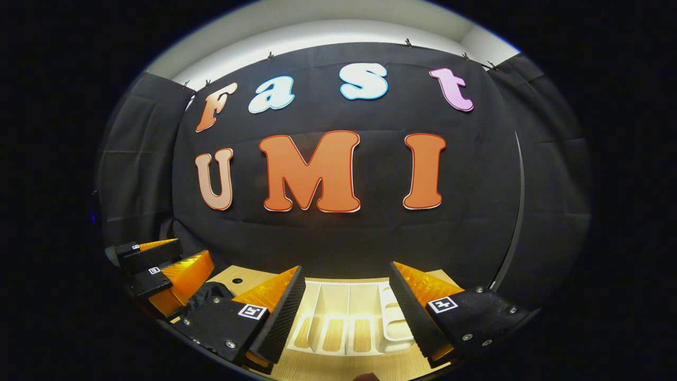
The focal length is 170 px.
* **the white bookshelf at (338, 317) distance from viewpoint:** 42.8 cm.
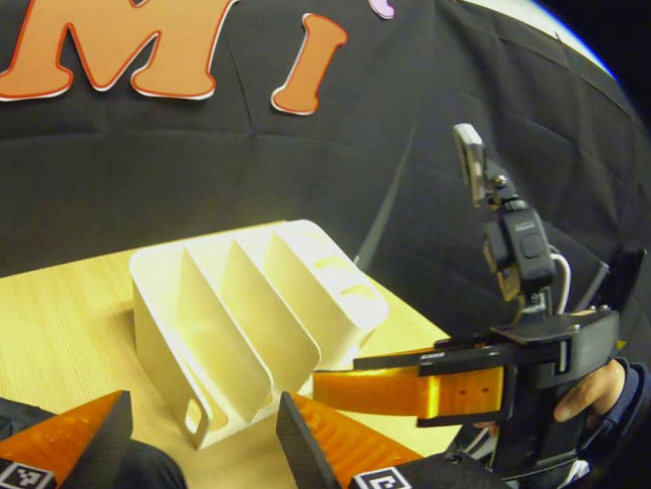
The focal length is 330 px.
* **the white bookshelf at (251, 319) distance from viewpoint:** 44.5 cm.
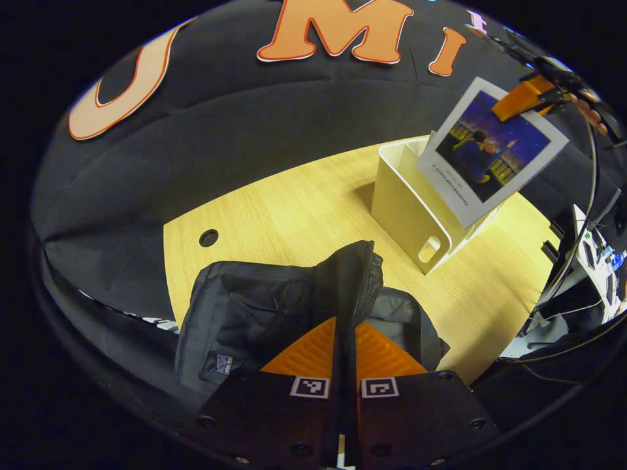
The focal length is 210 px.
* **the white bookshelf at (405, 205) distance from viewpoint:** 35.2 cm.
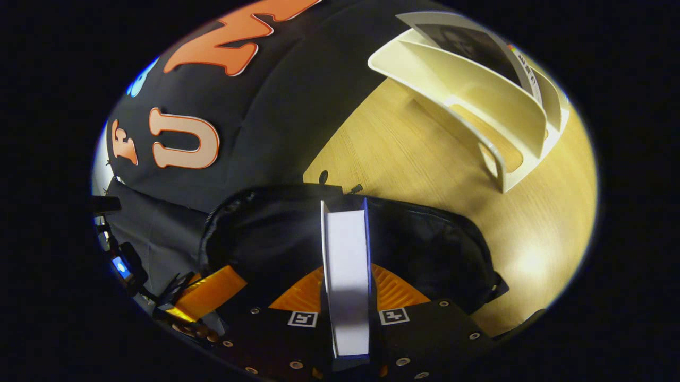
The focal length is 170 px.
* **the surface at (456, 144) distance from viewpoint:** 24.4 cm.
